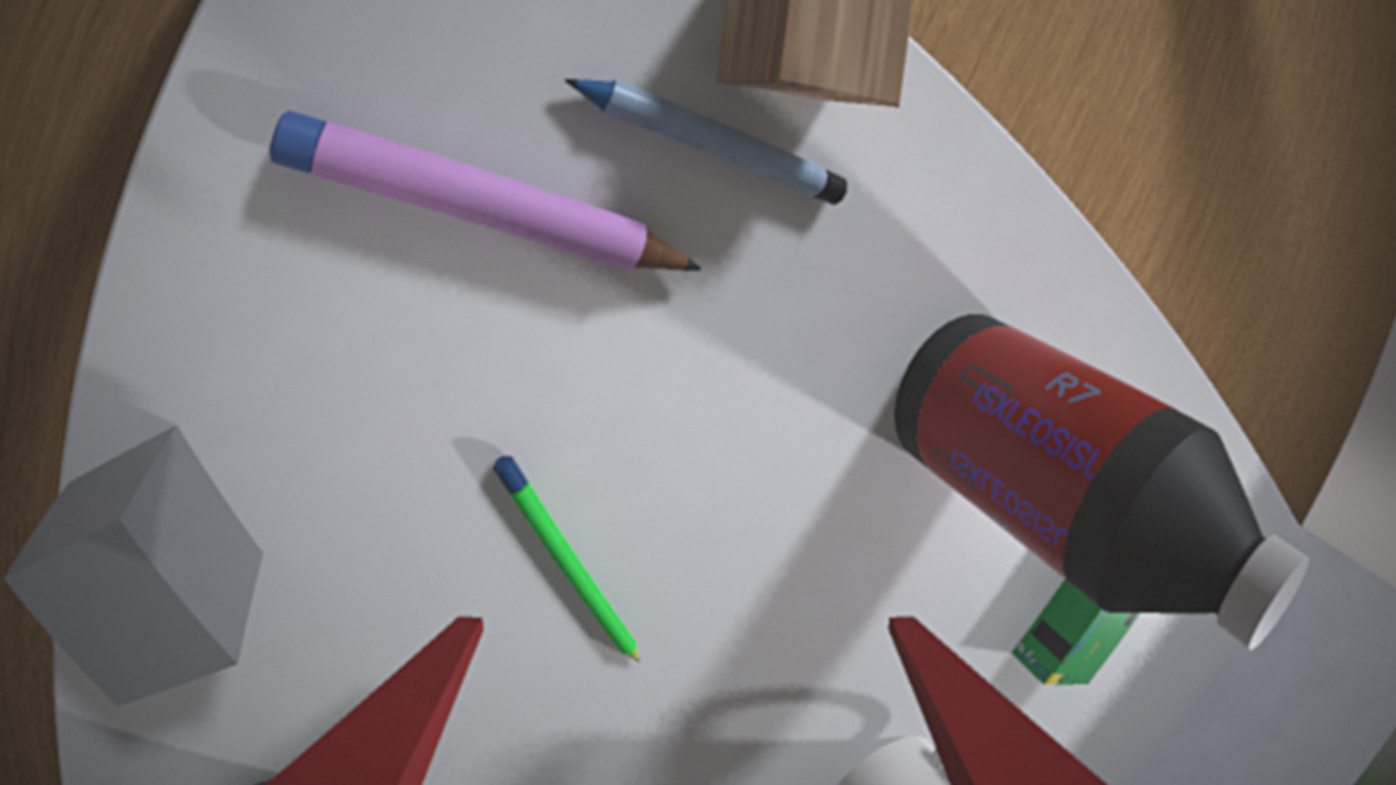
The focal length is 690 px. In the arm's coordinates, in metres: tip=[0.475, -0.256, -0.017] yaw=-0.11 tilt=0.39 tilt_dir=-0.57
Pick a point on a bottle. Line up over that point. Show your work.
Bottle: at (1093, 477)
Going straight down, the gripper lands at: (618, 499)
Error right in the image ≈ 0.113 m
Error up in the image ≈ 0.035 m
Image right, in the arm's axes = (cos(yaw), sin(yaw)) = (cos(-0.11), sin(-0.11)) = (0.994, -0.110)
Image up, in the arm's axes = (-sin(yaw), cos(yaw)) = (0.110, 0.994)
Move = error right × image right + error up × image up = 0.113 × (0.994, -0.110) + 0.035 × (0.110, 0.994) = (0.116, 0.022) m
Target = tip + move = (0.475, -0.256) + (0.116, 0.022) = (0.591, -0.234) m
Length of the move = √(0.116² + 0.022²) = 0.118 m
Lined up already (within 0.02 m)? 0.118 ≥ 0.02, so no
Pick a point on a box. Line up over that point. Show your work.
Box: at (1072, 638)
Going straight down, the gripper lands at: (618, 499)
Error right in the image ≈ 0.255 m
Error up in the image ≈ -0.150 m
Image right, in the arm's axes = (cos(yaw), sin(yaw)) = (cos(-0.11), sin(-0.11)) = (0.994, -0.110)
Image up, in the arm's axes = (-sin(yaw), cos(yaw)) = (0.110, 0.994)
Move = error right × image right + error up × image up = 0.255 × (0.994, -0.110) + (-0.150) × (0.110, 0.994) = (0.237, -0.177) m
Target = tip + move = (0.475, -0.256) + (0.237, -0.177) = (0.712, -0.433) m
Length of the move = √(0.237² + (-0.177)²) = 0.296 m
Lined up already (within 0.02 m)? 0.296 ≥ 0.02, so no
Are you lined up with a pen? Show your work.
Pen: at (562, 554)
Going straight down, the gripper lands at: (618, 499)
Error right in the image ≈ -0.021 m
Error up in the image ≈ -0.012 m
Image right, in the arm's axes = (cos(yaw), sin(yaw)) = (cos(-0.11), sin(-0.11)) = (0.994, -0.110)
Image up, in the arm's axes = (-sin(yaw), cos(yaw)) = (0.110, 0.994)
Move = error right × image right + error up × image up = -0.021 × (0.994, -0.110) + (-0.012) × (0.110, 0.994) = (-0.022, -0.010) m
Target = tip + move = (0.475, -0.256) + (-0.022, -0.010) = (0.453, -0.266) m
Length of the move = √((-0.022)² + (-0.010)²) = 0.024 m
Lined up (within 0.02 m)? 0.024 ≥ 0.02, so no
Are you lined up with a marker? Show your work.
Marker: at (468, 194)
Going straight down, the gripper lands at: (618, 499)
Error right in the image ≈ -0.039 m
Error up in the image ≈ 0.105 m
Image right, in the arm's axes = (cos(yaw), sin(yaw)) = (cos(-0.11), sin(-0.11)) = (0.994, -0.110)
Image up, in the arm's axes = (-sin(yaw), cos(yaw)) = (0.110, 0.994)
Move = error right × image right + error up × image up = -0.039 × (0.994, -0.110) + 0.105 × (0.110, 0.994) = (-0.027, 0.109) m
Target = tip + move = (0.475, -0.256) + (-0.027, 0.109) = (0.448, -0.147) m
Length of the move = √((-0.027)² + 0.109²) = 0.112 m
Lined up (within 0.02 m)? 0.112 ≥ 0.02, so no
